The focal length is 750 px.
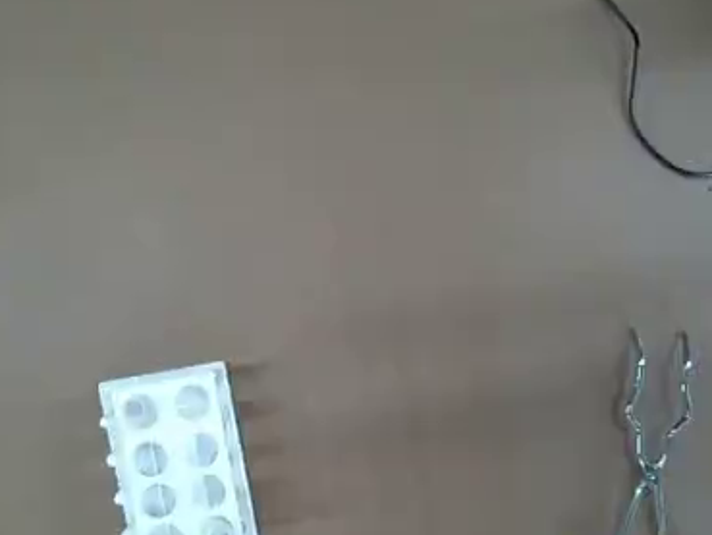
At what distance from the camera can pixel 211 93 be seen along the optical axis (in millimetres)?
589

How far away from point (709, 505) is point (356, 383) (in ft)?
1.01

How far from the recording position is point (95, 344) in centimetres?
57.2

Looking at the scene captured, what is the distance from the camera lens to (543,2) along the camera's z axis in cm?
61.4

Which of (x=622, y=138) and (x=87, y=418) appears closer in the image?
(x=87, y=418)

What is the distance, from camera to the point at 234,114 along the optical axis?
23.20 inches

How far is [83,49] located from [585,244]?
417 millimetres

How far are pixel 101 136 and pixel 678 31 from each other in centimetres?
45.7

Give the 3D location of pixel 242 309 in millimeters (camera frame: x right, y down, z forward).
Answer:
(-89, 34, 583)

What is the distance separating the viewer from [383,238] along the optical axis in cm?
59.6

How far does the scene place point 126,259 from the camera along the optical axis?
0.58 m

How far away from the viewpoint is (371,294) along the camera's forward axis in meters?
0.59

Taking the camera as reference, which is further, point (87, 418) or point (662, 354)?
point (662, 354)

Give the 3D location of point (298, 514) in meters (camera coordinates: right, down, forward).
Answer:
(-0.046, 0.197, 0.580)

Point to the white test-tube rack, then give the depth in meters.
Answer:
[186, 530], 0.478 meters

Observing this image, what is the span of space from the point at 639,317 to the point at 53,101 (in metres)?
0.49

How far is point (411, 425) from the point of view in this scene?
59.1cm
